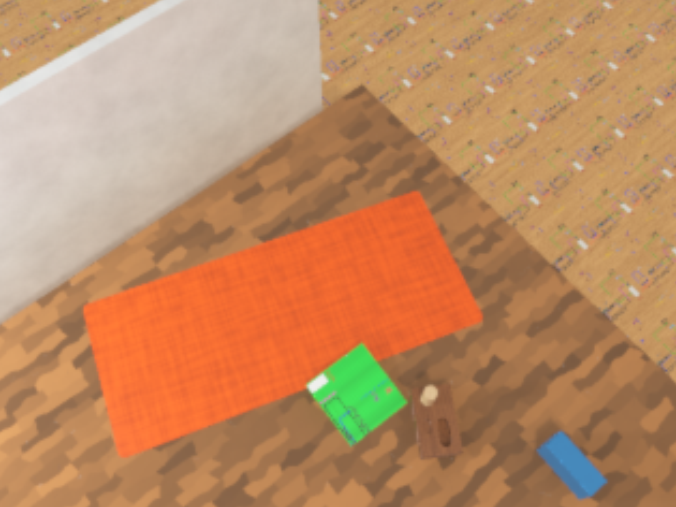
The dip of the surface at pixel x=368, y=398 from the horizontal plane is 10 degrees.
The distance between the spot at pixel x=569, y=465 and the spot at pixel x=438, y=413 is 16.4 cm.
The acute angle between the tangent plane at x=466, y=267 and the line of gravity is 89 degrees.
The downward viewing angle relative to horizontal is 64 degrees.
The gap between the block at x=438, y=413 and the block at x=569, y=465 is 9.6 cm.
